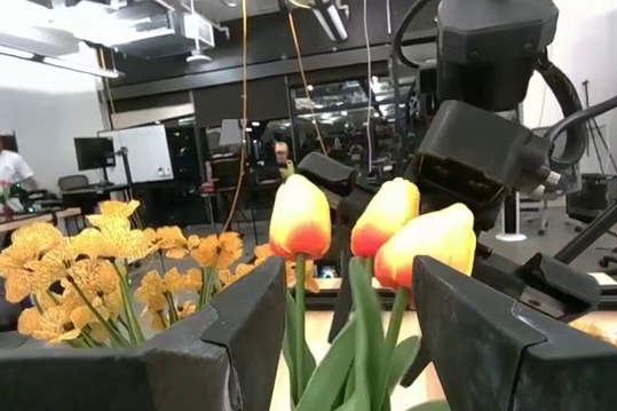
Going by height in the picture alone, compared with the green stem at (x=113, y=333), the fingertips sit higher.
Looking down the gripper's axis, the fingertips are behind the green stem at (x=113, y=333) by 0.087 metres.
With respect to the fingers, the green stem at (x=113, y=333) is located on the left.
